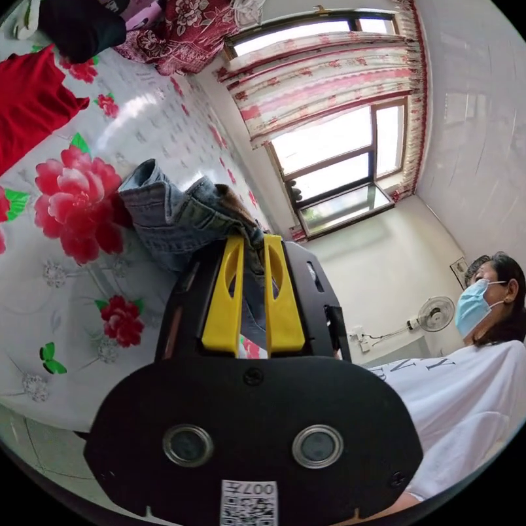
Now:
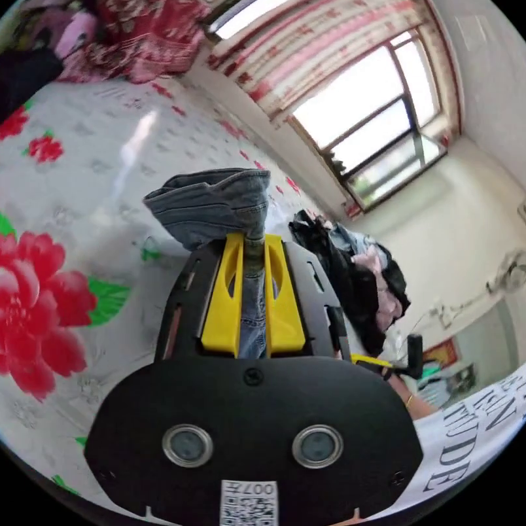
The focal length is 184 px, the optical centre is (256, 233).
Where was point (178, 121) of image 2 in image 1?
[184, 119]
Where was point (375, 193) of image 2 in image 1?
[322, 225]
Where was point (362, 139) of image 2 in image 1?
[323, 176]
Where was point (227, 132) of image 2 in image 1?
[214, 138]
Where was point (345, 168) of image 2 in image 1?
[301, 197]
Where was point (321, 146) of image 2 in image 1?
[286, 173]
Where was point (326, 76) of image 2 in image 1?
[308, 116]
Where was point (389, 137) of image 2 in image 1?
[347, 181]
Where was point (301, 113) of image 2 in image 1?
[277, 141]
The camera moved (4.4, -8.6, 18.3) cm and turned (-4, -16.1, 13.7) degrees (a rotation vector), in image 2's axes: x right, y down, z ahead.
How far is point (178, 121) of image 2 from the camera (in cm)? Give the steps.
Same point in image 1: (184, 119)
Lens distortion: too large to triangulate
Estimated depth: about 57.7 cm
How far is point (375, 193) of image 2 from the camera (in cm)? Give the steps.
Same point in image 1: (322, 225)
Lens distortion: too large to triangulate
Estimated depth: about 203.4 cm
